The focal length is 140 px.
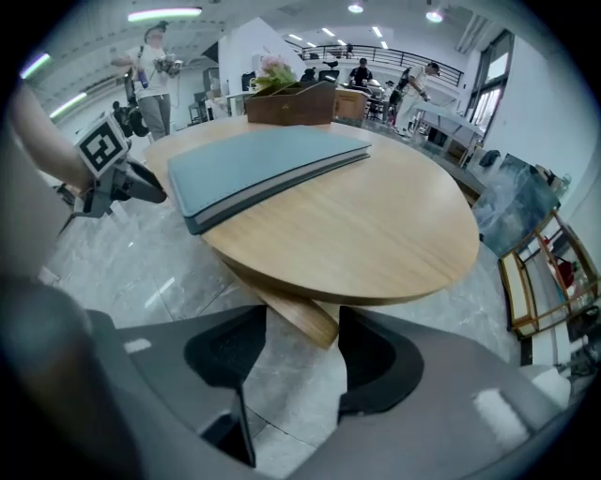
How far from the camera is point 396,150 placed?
0.217m

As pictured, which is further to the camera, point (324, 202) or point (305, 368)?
point (305, 368)

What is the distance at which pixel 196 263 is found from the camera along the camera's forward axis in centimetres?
52.4

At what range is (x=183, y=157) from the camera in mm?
115

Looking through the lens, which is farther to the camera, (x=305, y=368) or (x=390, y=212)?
(x=305, y=368)

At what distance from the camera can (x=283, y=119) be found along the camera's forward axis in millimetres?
267

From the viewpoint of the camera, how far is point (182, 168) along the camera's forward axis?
3.79 inches

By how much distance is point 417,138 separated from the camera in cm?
191.9

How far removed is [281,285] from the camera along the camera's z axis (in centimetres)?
6.5

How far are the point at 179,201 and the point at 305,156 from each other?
9.7 cm

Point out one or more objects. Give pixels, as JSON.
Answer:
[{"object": "wooden leg", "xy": [296, 319]}]

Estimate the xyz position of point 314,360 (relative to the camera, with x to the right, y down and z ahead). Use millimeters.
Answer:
(36, 367, 347)

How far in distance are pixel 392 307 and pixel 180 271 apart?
2.855 feet

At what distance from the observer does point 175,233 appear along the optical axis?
0.618 metres

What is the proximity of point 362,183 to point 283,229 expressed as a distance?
83 millimetres

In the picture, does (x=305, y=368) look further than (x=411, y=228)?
Yes

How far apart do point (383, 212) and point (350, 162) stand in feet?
0.271

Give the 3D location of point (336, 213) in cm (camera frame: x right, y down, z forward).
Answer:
(2.1, -1.5, 8.3)
